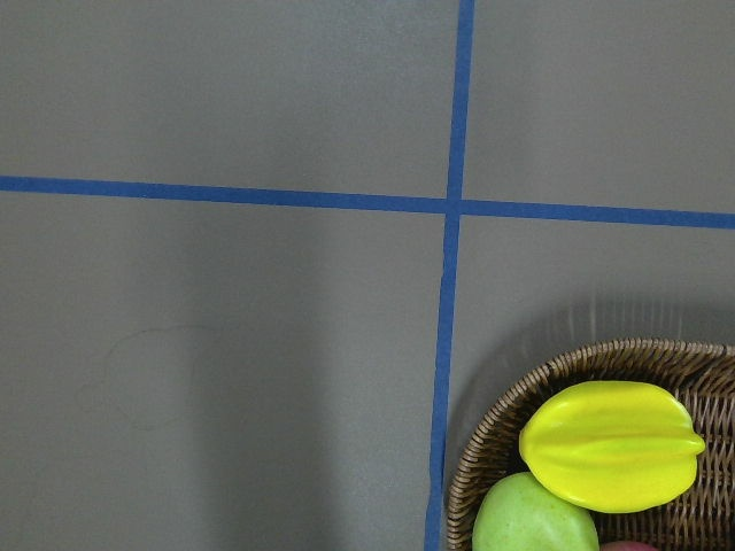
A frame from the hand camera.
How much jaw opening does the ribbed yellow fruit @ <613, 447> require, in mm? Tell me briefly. About 102 mm across.
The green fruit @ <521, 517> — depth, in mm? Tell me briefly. I'd estimate 305 mm.
